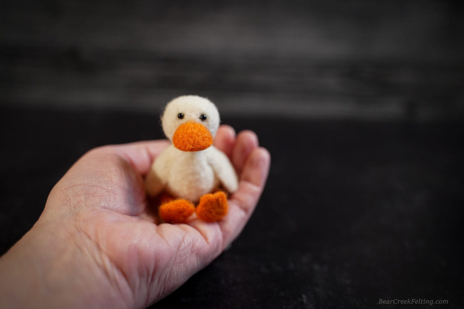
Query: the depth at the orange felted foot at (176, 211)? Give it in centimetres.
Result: 29.2 cm
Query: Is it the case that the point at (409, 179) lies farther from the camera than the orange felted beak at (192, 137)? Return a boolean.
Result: true
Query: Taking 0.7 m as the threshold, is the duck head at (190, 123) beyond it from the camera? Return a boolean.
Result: false
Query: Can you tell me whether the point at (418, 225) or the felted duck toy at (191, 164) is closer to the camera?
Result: the felted duck toy at (191, 164)
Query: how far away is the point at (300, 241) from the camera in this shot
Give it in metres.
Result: 0.349 m
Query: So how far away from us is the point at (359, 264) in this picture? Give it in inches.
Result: 13.0 in
